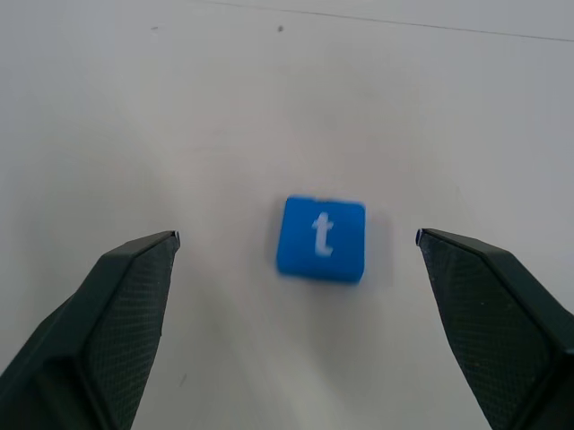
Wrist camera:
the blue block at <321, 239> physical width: 1.3 inches
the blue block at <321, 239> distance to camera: 5.4 inches
